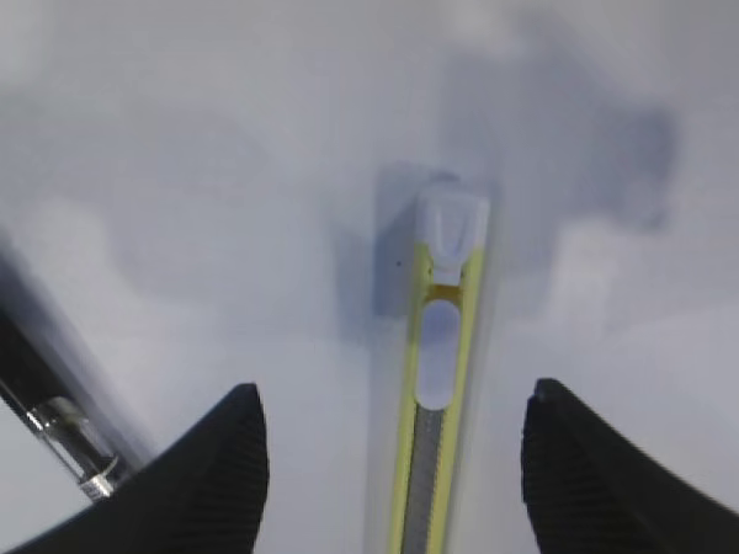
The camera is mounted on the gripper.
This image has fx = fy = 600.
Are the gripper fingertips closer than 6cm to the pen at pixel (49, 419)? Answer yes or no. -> No
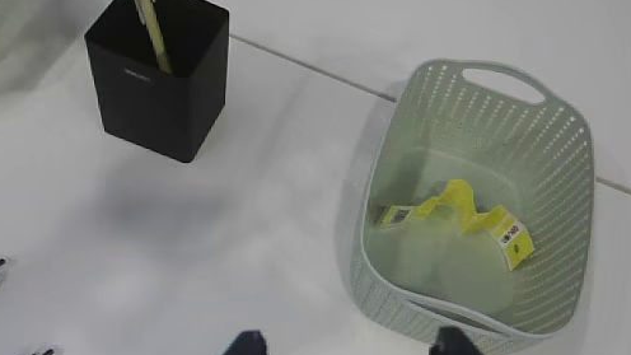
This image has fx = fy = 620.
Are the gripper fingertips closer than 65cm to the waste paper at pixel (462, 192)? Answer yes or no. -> Yes
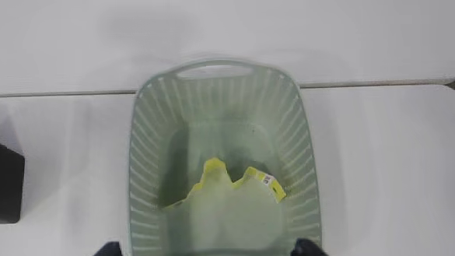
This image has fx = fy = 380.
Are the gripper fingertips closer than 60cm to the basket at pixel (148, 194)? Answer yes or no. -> Yes
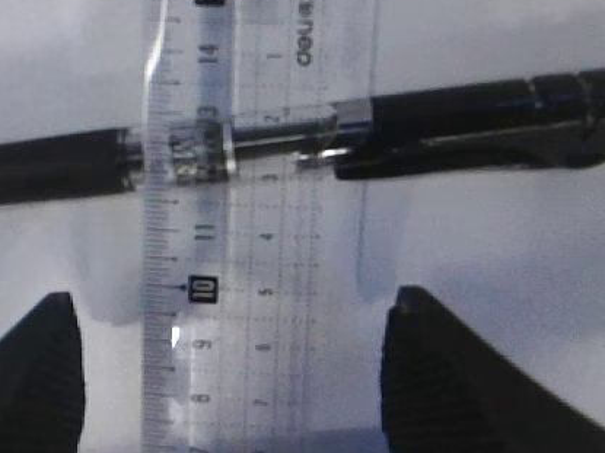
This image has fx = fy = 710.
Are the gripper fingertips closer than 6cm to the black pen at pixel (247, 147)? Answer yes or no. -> Yes
